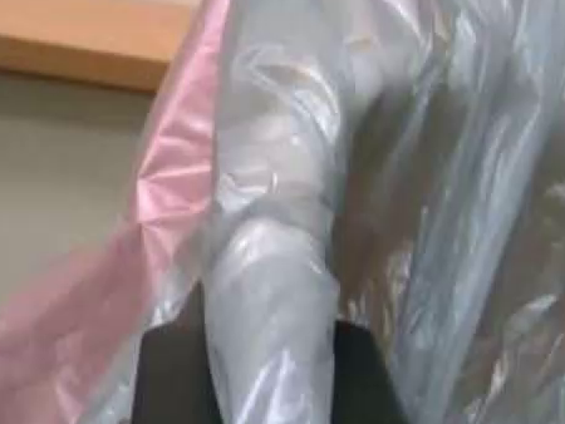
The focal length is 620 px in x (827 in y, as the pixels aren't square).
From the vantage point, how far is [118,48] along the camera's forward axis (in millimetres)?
307

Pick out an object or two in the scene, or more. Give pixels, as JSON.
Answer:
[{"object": "garbage bag", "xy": [466, 102]}]

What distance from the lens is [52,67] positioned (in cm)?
28.7

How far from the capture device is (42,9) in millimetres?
402

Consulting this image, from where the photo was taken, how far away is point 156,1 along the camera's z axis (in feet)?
1.968

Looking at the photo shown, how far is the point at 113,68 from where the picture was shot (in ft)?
0.968

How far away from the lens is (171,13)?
1.804ft

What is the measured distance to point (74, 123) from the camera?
312 millimetres
